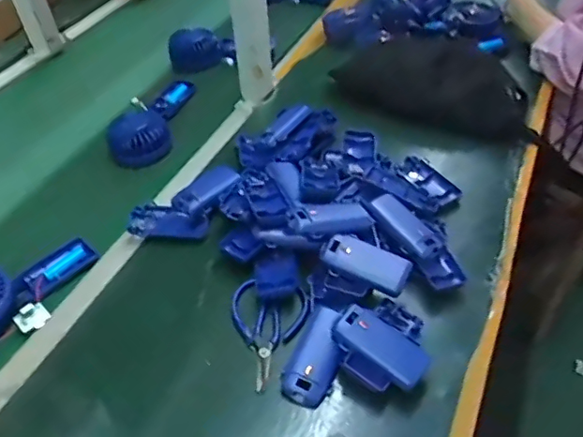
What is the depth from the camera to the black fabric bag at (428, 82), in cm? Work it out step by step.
Edge pixels: (329, 73), (526, 126)
Actual size across the view ~ 34.7 cm
Size in the image = sqrt((526 - 329)**2 + (126 - 73)**2) = 204 px
Focal length ~ 550 px
Depth = focal length * actual size / size in the image = 550 * 34.7 / 204 = 93.6 cm
